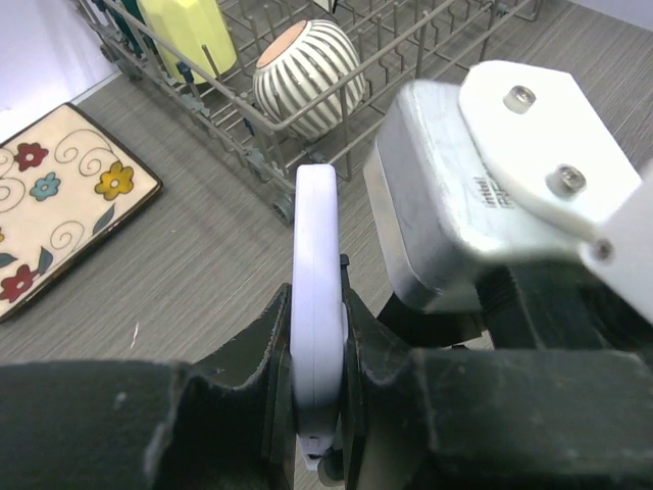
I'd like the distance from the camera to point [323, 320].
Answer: Approximately 10.0 cm
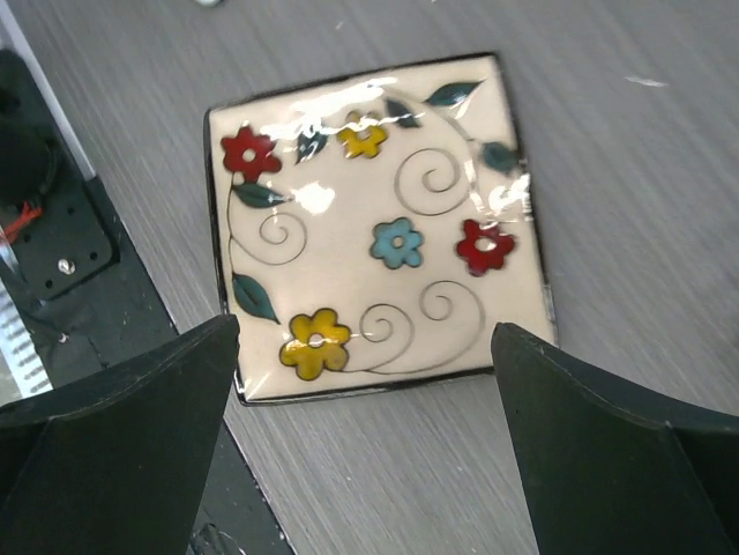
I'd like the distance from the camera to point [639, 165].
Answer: Approximately 30.1 cm
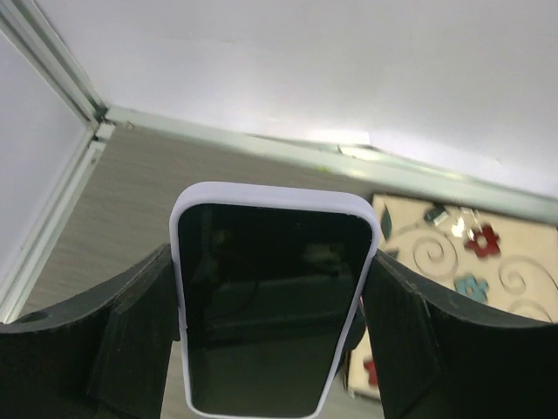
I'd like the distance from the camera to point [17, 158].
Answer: Approximately 39.1 cm
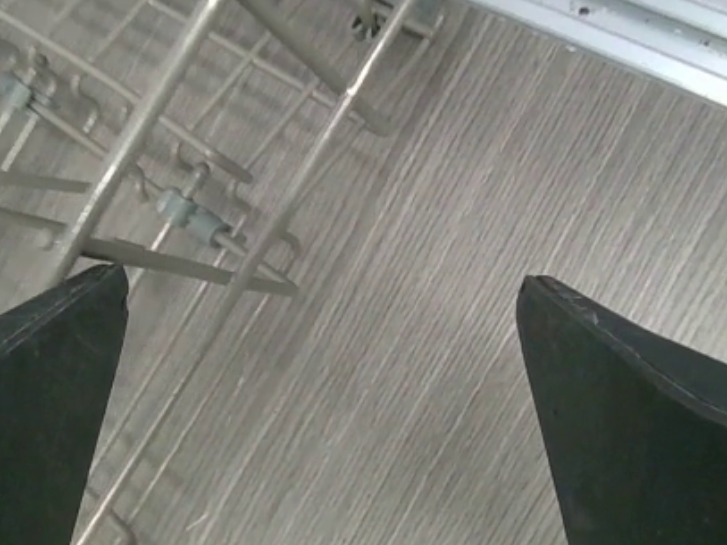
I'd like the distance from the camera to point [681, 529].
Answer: Approximately 8.7 cm
